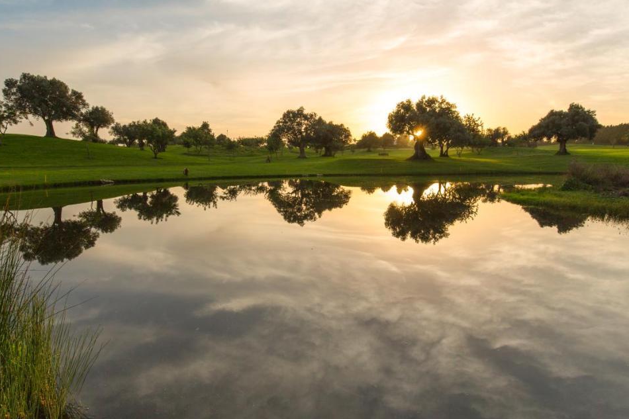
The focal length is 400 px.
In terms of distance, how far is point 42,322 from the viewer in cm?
665

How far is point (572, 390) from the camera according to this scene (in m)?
7.43

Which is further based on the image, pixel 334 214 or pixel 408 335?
pixel 334 214

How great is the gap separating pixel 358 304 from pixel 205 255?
326 inches

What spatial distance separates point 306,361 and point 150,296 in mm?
6261

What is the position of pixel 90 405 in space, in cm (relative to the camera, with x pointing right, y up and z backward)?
(-399, -349, -696)

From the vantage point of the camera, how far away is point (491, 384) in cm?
761

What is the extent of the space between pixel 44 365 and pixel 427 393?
21.7ft

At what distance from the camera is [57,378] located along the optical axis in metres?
7.63

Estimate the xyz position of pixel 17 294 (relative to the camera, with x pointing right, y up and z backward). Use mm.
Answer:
(-4993, -1431, -6598)

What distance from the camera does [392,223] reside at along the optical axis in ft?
79.6

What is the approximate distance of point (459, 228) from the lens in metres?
22.4

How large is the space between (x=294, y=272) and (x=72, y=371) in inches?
311

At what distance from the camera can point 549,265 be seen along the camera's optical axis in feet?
50.6

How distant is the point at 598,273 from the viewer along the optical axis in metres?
14.2

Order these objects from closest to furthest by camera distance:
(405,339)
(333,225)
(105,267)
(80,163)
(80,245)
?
(405,339) → (105,267) → (80,245) → (333,225) → (80,163)

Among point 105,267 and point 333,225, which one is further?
point 333,225

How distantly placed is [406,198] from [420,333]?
91.8 ft

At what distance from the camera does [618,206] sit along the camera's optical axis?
26226mm

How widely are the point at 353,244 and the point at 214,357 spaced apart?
37.0ft

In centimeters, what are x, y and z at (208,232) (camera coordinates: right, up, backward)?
(-581, -126, -2170)

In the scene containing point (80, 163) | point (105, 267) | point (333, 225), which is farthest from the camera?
point (80, 163)

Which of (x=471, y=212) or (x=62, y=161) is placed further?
(x=62, y=161)
